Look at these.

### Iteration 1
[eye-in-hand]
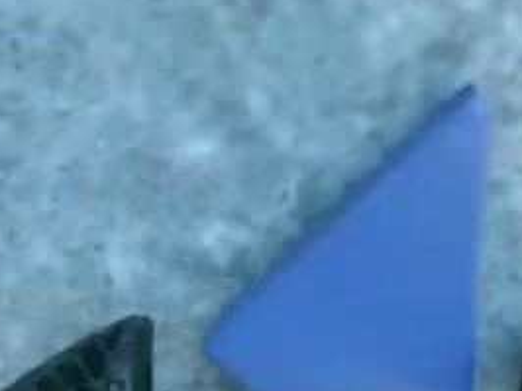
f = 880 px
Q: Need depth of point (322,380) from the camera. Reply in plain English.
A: Point (322,380) sits about 0.112 meters away.
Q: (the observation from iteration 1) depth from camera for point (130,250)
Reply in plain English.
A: Estimated at 0.118 meters.

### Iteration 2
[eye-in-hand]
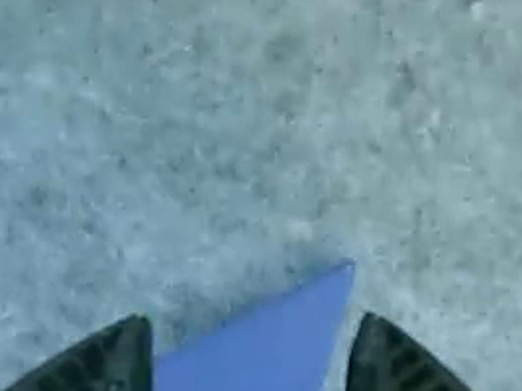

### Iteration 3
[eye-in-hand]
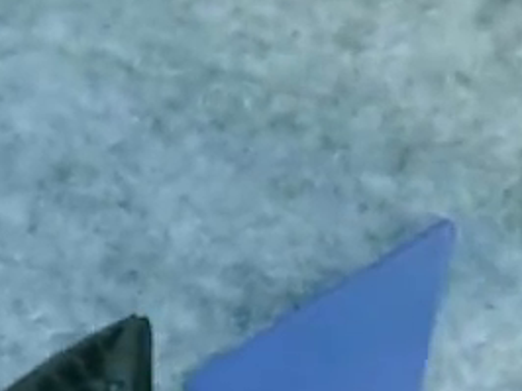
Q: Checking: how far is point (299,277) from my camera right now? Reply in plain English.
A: Around 0.142 meters.
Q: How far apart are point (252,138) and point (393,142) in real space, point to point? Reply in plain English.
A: Roughly 0.023 meters in a straight line.
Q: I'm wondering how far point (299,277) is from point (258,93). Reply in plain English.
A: The distance is about 0.031 meters.

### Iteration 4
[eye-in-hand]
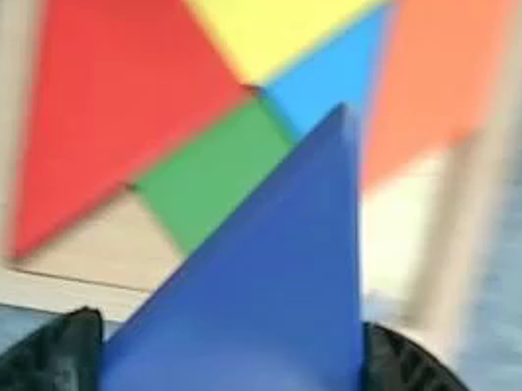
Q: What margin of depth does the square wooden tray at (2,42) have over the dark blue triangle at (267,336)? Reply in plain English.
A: About 0.082 meters further away.
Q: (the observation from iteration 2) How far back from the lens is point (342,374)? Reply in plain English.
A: The camera is 0.169 meters from point (342,374).
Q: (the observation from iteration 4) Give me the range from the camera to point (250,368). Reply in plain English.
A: 0.115 meters.
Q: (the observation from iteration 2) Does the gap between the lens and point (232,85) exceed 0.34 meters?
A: no
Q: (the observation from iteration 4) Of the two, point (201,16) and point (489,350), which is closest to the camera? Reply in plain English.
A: That would be point (201,16).
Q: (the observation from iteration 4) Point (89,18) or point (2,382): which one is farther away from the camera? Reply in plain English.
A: Point (89,18), it's more distant.
